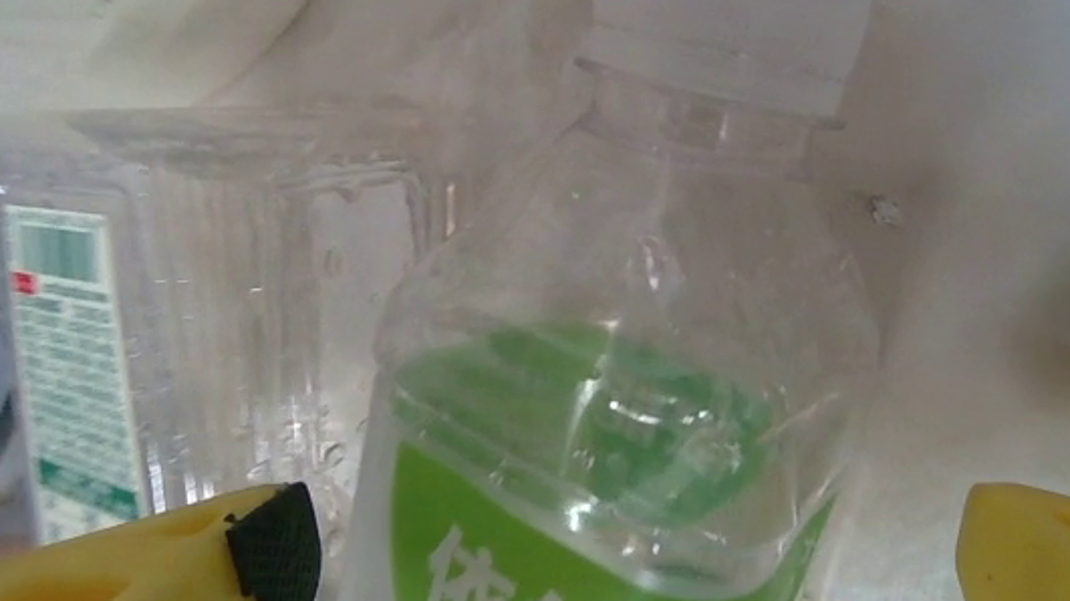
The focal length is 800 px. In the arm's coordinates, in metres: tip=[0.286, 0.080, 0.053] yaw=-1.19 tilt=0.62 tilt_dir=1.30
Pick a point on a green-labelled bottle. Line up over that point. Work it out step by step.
Green-labelled bottle: pixel (633, 420)
Where the gripper would land: (638, 524)
Error right in the image ≈ 0.004 m
Error up in the image ≈ 0.016 m
Image right, in the arm's axes = (cos(yaw), sin(yaw)) = (cos(-1.19), sin(-1.19)) = (0.372, -0.928)
Image up, in the arm's axes = (-sin(yaw), cos(yaw)) = (0.928, 0.372)
Move = error right × image right + error up × image up = 0.004 × (0.372, -0.928) + 0.016 × (0.928, 0.372) = (0.016, 0.002) m
Goal = tip + move = (0.286, 0.080) + (0.016, 0.002) = (0.302, 0.082) m
Distance to move = √(0.016² + 0.002²) = 0.016 m
Already lined up (within 0.02 m)? 0.016 < 0.02, so yes
